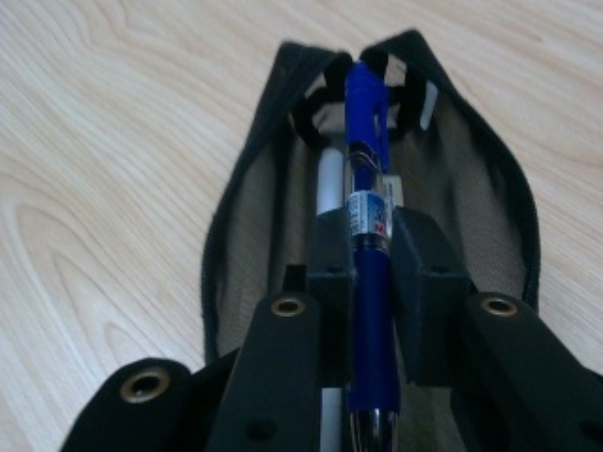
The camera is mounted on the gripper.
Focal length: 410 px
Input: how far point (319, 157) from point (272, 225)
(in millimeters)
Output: 45
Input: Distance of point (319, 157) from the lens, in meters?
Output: 0.21
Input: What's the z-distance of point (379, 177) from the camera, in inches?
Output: 5
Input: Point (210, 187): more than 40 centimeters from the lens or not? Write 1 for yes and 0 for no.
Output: 0
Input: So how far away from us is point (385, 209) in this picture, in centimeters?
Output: 11
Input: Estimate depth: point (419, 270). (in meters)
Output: 0.08
